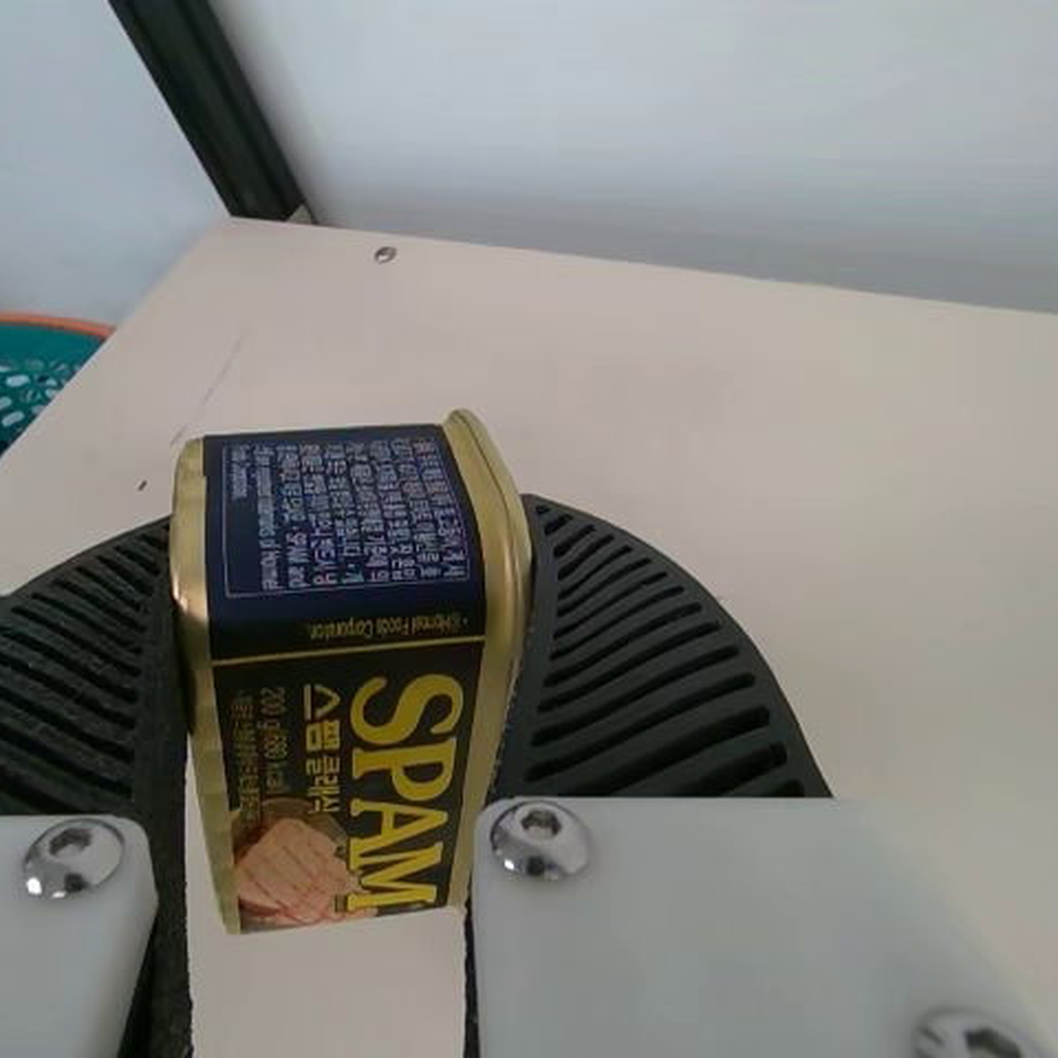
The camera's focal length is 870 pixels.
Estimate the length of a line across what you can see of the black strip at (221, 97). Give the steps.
True size ≈ 5.4 cm
Edges: (179, 121), (248, 82)
Size in the image = √((248 - 179)² + (121 - 82)²) = 79 px
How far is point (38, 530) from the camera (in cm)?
50.4
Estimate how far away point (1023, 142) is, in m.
0.369
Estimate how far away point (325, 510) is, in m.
0.114
